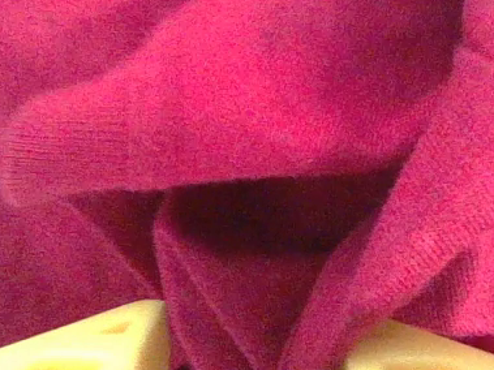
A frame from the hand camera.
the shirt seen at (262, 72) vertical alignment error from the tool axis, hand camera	Up 4.3 centimeters
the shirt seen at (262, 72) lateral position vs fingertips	Right 0.3 centimeters
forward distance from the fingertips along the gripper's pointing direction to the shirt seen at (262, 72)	1.9 centimeters
